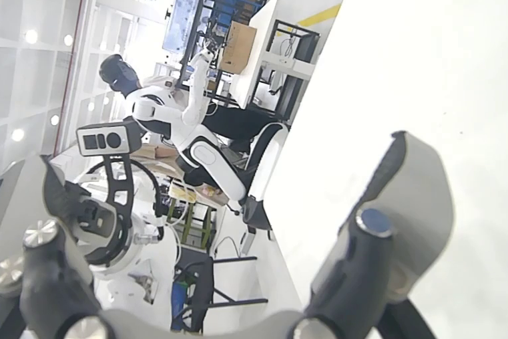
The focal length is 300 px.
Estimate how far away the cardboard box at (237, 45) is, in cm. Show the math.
Real size ~ 29.1 cm
Edge pixels: (230, 73), (244, 25)
Size in pixels = sqrt((244 - 230)**2 + (73 - 25)**2) = 50 px
Distance = focal length * real size / size in pixels = 300 * 29.1 / 50 = 174.6 cm
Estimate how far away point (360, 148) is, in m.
0.384
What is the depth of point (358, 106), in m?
0.413
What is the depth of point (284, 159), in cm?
63.9
